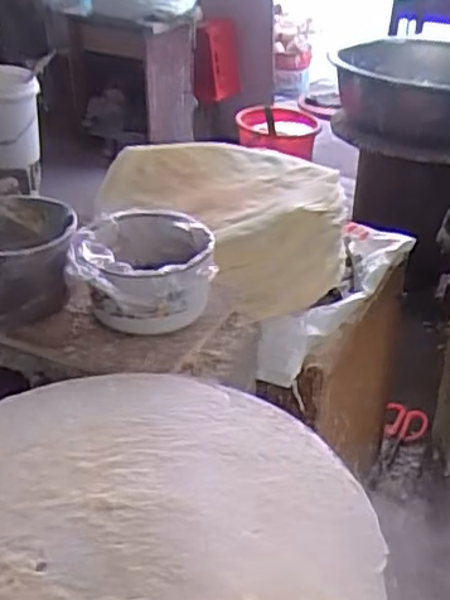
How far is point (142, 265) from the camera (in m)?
0.787
